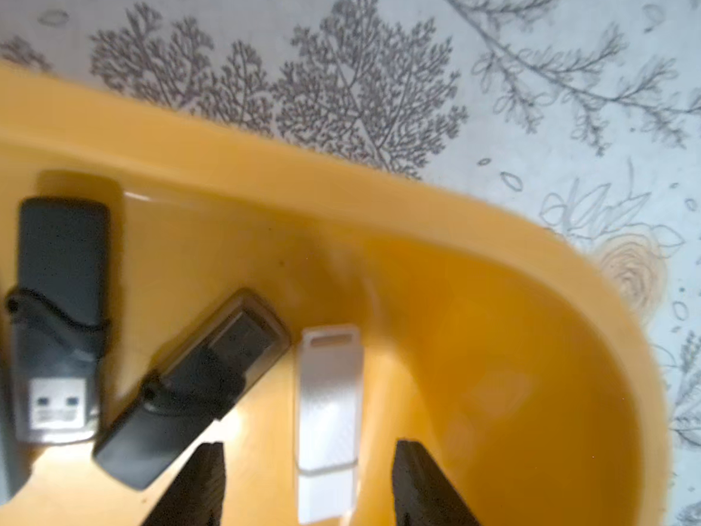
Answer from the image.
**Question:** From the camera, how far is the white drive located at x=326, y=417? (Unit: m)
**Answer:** 0.110 m

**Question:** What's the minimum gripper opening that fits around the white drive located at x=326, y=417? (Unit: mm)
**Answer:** 18 mm

